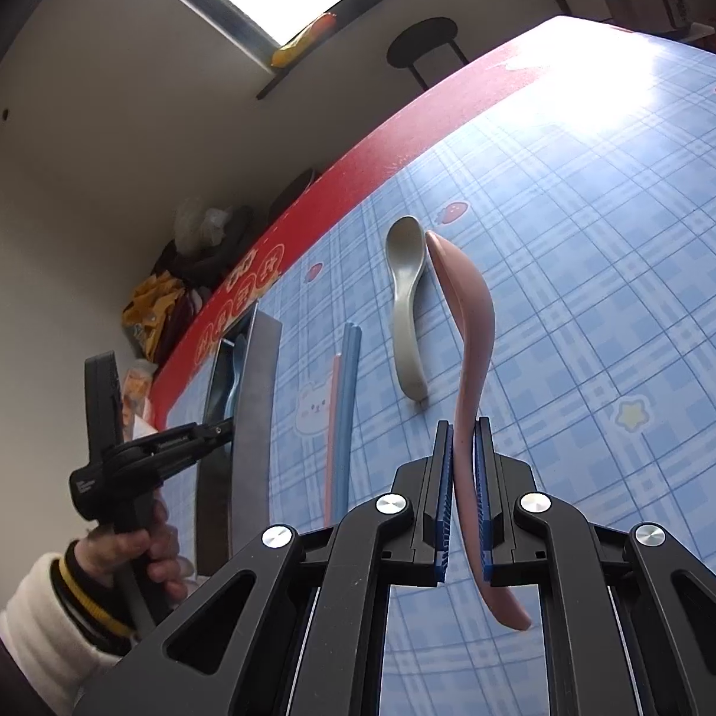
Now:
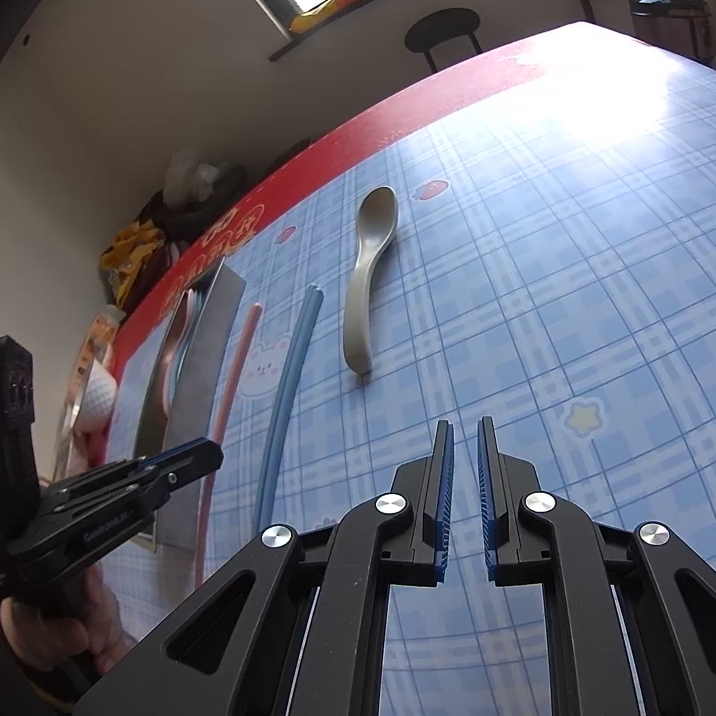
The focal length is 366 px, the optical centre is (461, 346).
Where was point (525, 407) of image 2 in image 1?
[578, 412]
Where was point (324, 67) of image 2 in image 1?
[313, 97]
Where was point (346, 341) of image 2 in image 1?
[399, 370]
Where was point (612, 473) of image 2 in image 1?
[664, 460]
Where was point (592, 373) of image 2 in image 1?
[634, 373]
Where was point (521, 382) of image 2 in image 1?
[571, 389]
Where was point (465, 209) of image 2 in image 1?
[489, 229]
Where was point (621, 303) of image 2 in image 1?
[651, 302]
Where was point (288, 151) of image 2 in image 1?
[293, 184]
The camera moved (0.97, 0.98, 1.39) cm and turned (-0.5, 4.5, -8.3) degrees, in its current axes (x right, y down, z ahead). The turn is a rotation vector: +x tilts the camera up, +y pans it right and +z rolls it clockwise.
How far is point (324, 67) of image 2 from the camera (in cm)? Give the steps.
Match in image 1: (313, 97)
Lens distortion: too large to triangulate
Depth ≈ 86.1 cm
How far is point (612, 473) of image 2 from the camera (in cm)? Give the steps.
Match in image 1: (664, 460)
Lens distortion: too large to triangulate
Depth ≈ 12.7 cm
